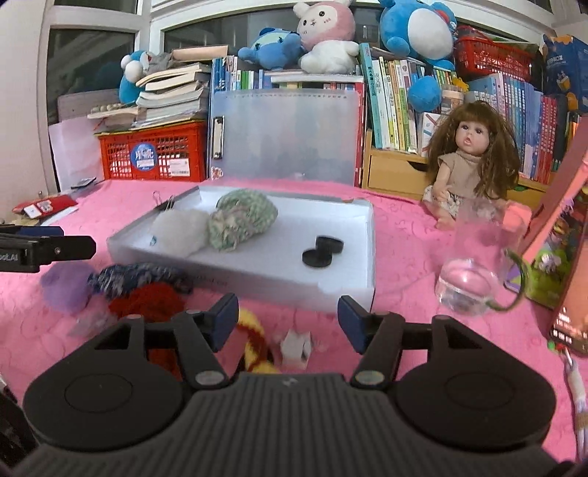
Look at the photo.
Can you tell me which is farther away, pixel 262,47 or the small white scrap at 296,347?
Pixel 262,47 is farther.
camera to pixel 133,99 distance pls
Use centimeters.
61.8 centimeters, roughly.
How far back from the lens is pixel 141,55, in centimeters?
Maybe 62.2 centimeters.
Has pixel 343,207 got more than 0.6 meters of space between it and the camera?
Nope.
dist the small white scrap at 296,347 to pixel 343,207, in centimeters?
roughly 28.0 centimeters
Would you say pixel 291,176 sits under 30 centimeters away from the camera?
Nope.
